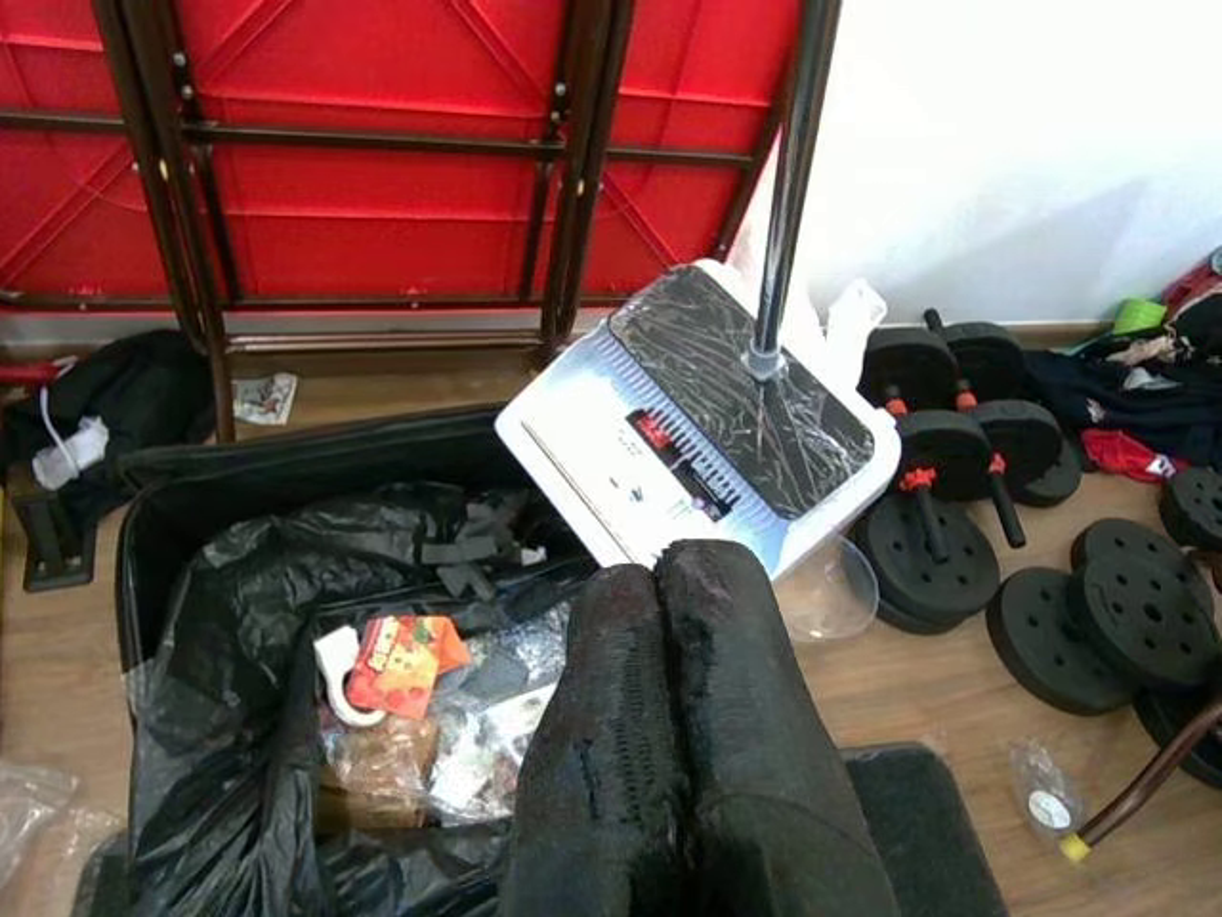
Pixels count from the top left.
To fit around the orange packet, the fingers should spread 7.8 cm.
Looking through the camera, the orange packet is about 70.3 cm away.
